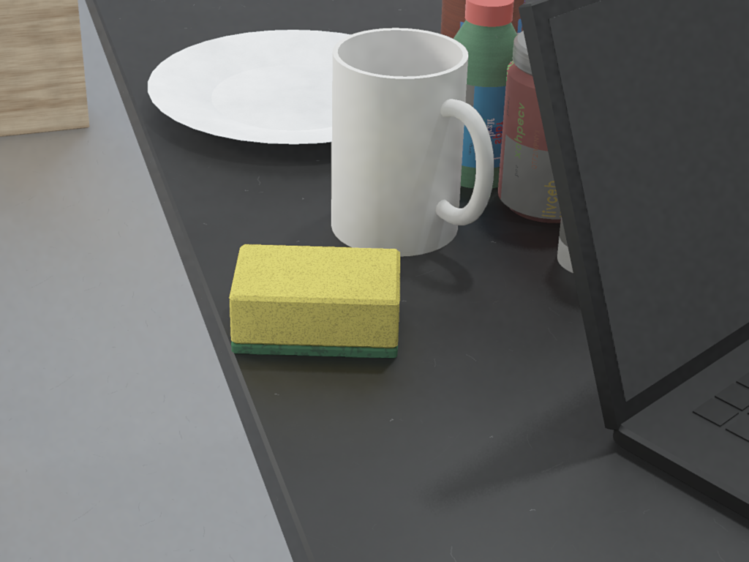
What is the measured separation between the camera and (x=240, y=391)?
715 mm

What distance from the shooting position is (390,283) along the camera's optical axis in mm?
726

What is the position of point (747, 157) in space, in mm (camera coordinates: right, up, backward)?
(196, 65, -721)

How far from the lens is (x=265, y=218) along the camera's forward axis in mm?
860

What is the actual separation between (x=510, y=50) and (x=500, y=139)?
0.058 m

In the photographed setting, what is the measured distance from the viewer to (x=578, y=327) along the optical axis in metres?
0.759

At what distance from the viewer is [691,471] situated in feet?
2.088

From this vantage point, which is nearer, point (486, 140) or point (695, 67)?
point (695, 67)

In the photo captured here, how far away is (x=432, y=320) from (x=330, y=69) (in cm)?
35.9

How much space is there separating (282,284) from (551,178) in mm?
206

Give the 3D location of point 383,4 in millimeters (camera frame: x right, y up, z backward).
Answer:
(8, 243, -1203)

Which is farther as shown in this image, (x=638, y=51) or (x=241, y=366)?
(x=241, y=366)

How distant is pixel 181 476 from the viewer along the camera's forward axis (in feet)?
6.954

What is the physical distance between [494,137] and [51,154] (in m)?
2.346

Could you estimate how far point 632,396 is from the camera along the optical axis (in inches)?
26.28

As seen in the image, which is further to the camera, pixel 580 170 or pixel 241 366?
pixel 241 366

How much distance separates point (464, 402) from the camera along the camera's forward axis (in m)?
0.696
